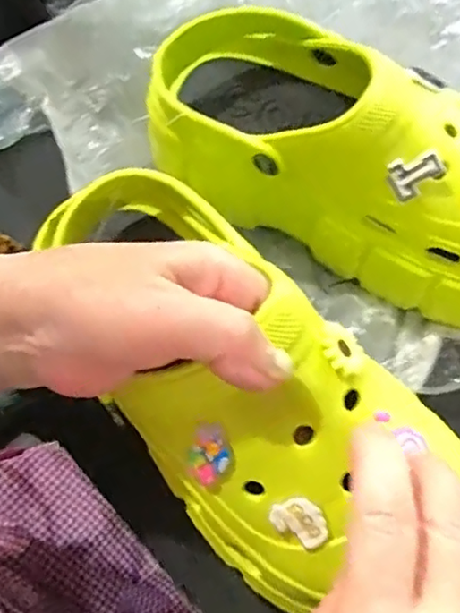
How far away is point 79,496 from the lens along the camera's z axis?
593 mm

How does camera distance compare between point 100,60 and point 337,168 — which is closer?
point 337,168

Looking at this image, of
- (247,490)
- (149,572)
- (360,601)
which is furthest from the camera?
(149,572)

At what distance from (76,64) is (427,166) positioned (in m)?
0.249

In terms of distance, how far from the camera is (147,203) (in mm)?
317

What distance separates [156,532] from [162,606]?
0.850 feet

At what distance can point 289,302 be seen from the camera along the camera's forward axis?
238 millimetres

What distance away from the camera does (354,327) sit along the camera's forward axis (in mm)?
360

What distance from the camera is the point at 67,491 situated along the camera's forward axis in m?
0.588

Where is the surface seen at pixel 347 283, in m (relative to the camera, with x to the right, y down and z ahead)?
(0.071, -0.014, 0.371)

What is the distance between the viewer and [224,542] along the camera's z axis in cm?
26.9

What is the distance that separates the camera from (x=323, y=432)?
9.48 inches

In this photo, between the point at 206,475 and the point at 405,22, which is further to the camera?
the point at 405,22

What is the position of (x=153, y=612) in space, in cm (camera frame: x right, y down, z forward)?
(-6.9, 27.6, 55.6)

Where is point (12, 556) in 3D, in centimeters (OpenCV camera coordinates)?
(-17.6, 20.2, 50.6)

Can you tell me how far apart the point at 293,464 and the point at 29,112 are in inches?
12.00

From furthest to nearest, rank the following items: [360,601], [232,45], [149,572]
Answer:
[149,572] → [232,45] → [360,601]

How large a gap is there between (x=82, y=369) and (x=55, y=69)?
0.863 feet

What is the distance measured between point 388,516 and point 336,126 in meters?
0.179

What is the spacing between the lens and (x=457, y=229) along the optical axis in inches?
11.64

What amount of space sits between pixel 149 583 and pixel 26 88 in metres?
0.433

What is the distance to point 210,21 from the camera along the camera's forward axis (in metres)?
0.338

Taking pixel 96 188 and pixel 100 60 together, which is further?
pixel 100 60
